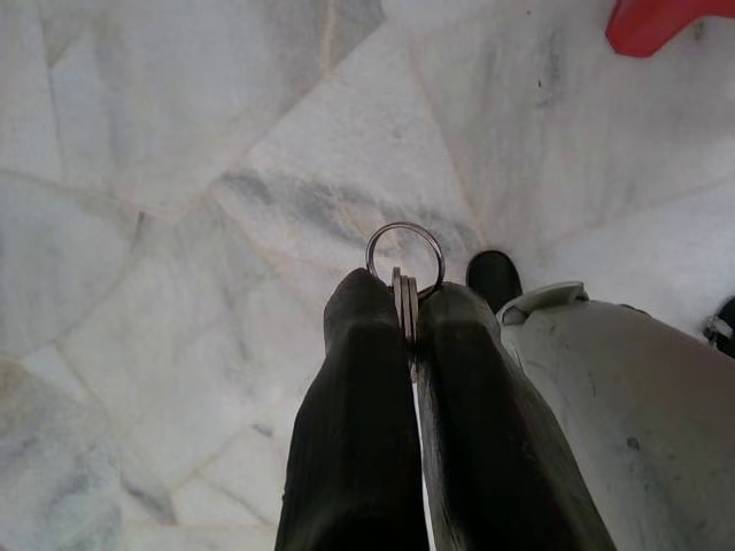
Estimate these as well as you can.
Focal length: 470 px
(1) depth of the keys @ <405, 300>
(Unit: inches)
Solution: approximately 3.6 inches
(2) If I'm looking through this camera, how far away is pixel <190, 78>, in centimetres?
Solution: approximately 69.8 centimetres
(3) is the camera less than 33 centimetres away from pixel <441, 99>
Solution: no
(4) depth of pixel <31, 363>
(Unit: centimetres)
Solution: approximately 82.6 centimetres
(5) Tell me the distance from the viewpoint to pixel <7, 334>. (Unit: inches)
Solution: approximately 32.7 inches
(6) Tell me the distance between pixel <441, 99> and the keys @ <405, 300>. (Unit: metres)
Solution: approximately 0.594 metres
